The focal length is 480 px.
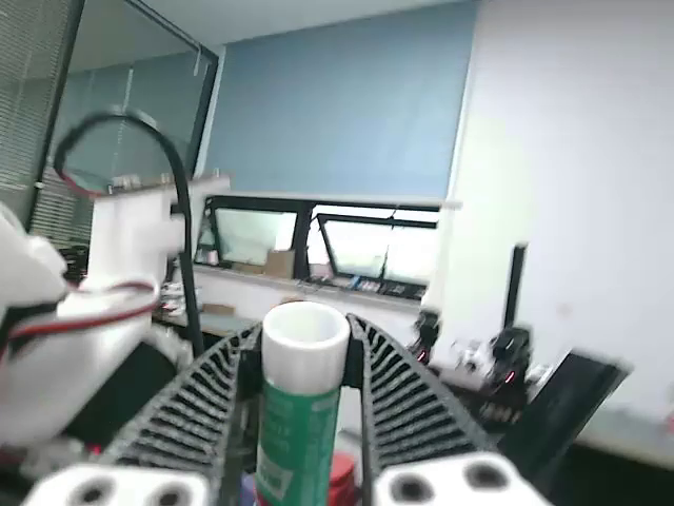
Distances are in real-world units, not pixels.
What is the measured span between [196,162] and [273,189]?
674 millimetres

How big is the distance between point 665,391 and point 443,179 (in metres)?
1.026

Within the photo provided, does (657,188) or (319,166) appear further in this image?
(319,166)

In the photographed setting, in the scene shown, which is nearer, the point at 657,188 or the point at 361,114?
the point at 657,188

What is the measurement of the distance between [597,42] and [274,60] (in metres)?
1.585

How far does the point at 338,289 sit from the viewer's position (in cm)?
222.4

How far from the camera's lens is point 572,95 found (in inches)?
67.46

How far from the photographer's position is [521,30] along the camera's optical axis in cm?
186.4

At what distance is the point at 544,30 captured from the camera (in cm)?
181.2

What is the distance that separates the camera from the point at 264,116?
8.510ft

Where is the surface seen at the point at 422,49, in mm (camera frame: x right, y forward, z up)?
(403, 2103, 864)

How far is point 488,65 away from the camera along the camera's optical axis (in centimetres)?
191.5

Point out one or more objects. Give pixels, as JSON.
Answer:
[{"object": "glue stick", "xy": [300, 422]}]

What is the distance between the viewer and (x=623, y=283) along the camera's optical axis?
1.520 meters

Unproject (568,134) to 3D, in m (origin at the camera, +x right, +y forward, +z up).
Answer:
(0.839, 1.698, 0.395)

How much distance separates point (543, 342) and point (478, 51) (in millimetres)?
1169

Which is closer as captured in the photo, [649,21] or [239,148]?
[649,21]

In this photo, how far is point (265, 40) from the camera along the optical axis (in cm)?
268.6
